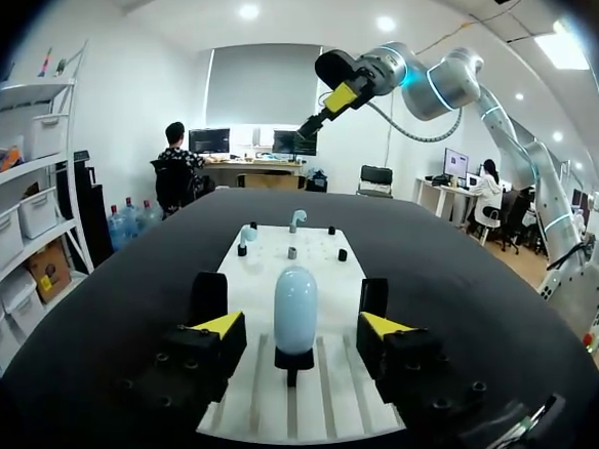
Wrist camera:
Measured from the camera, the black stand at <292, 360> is 9.7 centimetres away.
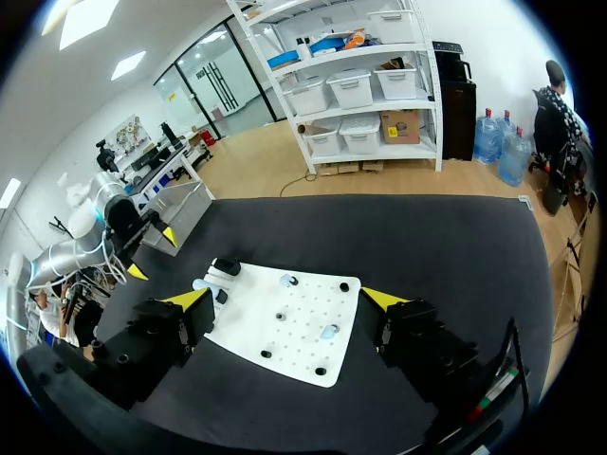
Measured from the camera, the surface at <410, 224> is 29.4 centimetres away.
